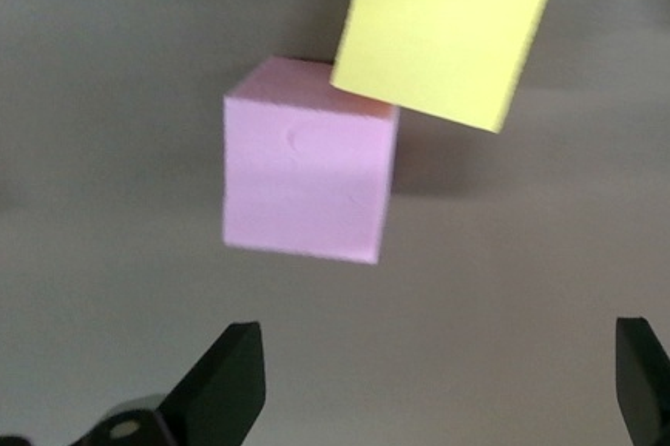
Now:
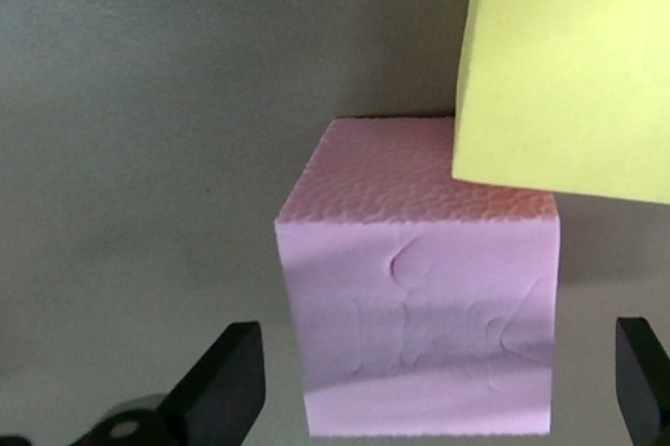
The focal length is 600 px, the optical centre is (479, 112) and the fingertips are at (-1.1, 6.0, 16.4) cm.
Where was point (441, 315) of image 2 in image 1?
[315, 172]
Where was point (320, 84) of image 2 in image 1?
[265, 30]
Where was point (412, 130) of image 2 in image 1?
[318, 68]
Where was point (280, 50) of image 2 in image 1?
[243, 4]
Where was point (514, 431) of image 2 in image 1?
[352, 258]
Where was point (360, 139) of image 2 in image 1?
[285, 68]
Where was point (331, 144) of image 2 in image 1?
[267, 68]
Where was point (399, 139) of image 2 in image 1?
[308, 71]
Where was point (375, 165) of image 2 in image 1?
[291, 81]
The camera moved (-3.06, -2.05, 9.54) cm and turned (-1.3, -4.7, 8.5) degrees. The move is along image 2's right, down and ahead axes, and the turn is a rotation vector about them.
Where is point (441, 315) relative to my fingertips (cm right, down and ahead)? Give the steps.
Match in image 1: (315, 172)
Lens distortion: small
Corrected for the turn = (315, 172) rotated by (1.3, 4.7, -8.5) degrees = (376, 177)
Disparity in y = 177 - 315 = -138 px
Pixels from centre = 177 - 112 = 65 px
Depth = (focal length * move down - pixels from centre * move ahead) / disparity = (600 * (-2.05) - 65 * 9.54) / (-138) = (-1230 - 620.1) / (-138) = -1850.1 / (-138) = 13.4 cm
Right of the camera = (x - centre x) * depth / focal length = (441 - 479) * 13.4 / 600 = -0.8 cm
Down from the camera = (y - centre y) * depth / focal length = (315 - 112) * 13.4 / 600 = 4.5 cm
From the fingertips = (right, down, depth) - fingertips = (-0.8, 4.5, 13.4) - (-1.1, 6.0, 16.4) = (0.3, -1.5, -3.0) cm
Between the fingers? maybe
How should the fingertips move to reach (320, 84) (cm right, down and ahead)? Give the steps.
Match in image 1: (265, 30)
Lens distortion: small
Corrected for the turn = (265, 30) rotated by (1.3, 4.7, -8.5) degrees = (308, 47)
Disparity in y = 47 - 84 = -37 px
Pixels from centre = 47 - 112 = -65 px
Depth = (focal length * move down - pixels from centre * move ahead) / disparity = (600 * (-2.05) - (-65) * 9.54) / (-37) = (-1230 - (-620.1)) / (-37) = -609.9 / (-37) = 16.5 cm
Right of the camera = (x - centre x) * depth / focal length = (320 - 479) * 16.5 / 600 = -4.4 cm
Down from the camera = (y - centre y) * depth / focal length = (84 - 112) * 16.5 / 600 = -0.8 cm
From the fingertips = (right, down, depth) - fingertips = (-4.4, -0.8, 16.5) - (-1.1, 6.0, 16.4) = (-3.3, -6.8, 0.1) cm
Between the fingers? no
